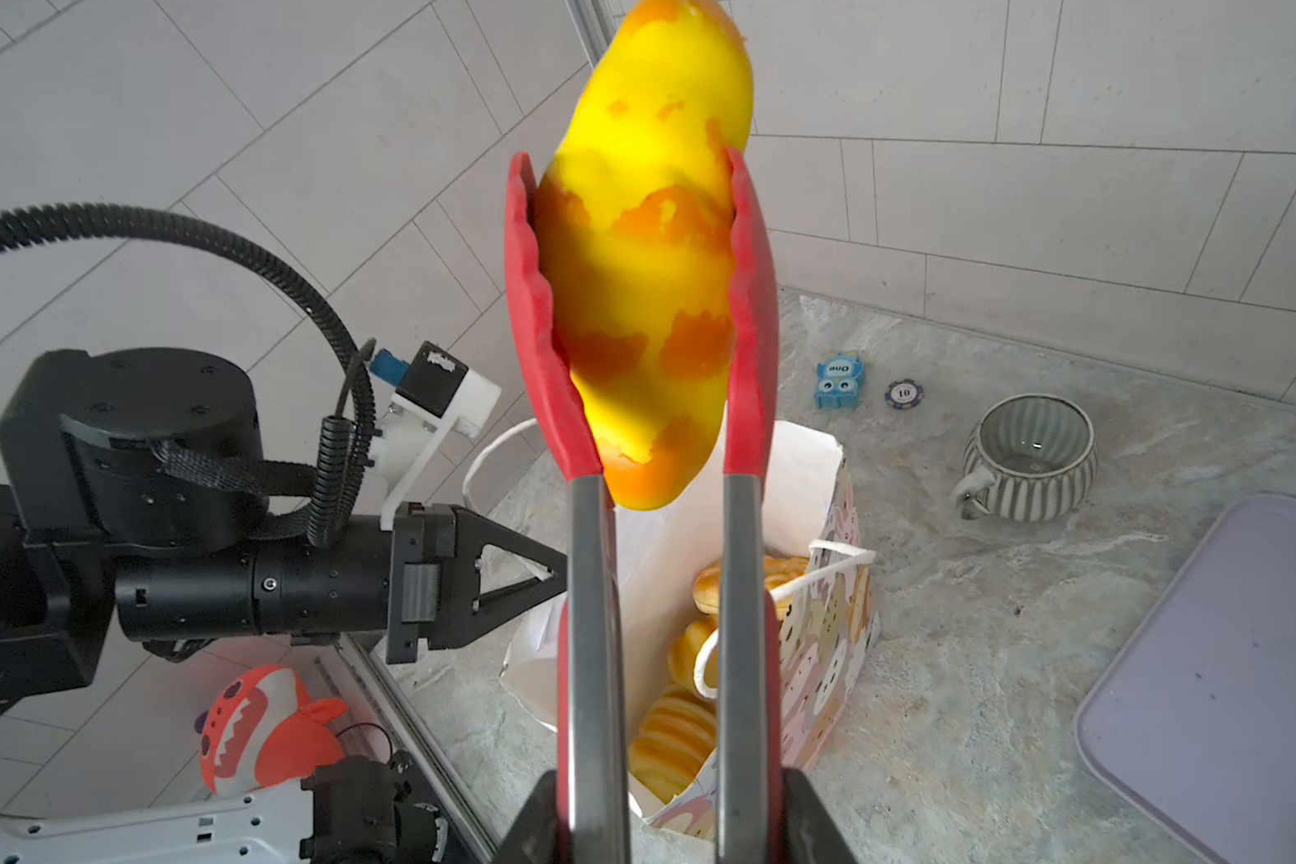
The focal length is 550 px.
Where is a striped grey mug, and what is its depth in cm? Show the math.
Location: (1032, 440)
Edges: (1022, 521), (1030, 394)
Size in the image = sqrt((1030 - 1022)^2 + (521 - 394)^2) = 127 px
True size ≈ 10.7 cm
Distance from the camera = focal length * true size / size in the image = 550 * 10.7 / 127 = 46.3 cm
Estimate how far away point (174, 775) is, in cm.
66.9
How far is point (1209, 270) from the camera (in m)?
0.48
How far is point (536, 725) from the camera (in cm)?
58.2
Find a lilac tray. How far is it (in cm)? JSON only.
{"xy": [1291, 699], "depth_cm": 38.6}
